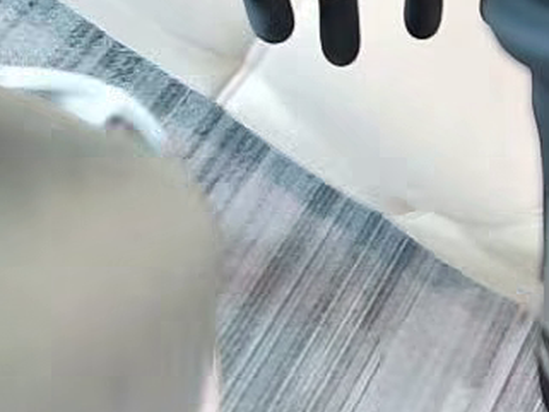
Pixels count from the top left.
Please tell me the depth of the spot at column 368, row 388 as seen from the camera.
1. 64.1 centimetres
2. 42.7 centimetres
1
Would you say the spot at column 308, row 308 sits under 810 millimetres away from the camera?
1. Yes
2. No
1
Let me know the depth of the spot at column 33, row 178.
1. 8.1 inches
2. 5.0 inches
1
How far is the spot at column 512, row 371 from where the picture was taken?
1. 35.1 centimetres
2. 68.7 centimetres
2
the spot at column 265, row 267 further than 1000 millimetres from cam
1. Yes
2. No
2
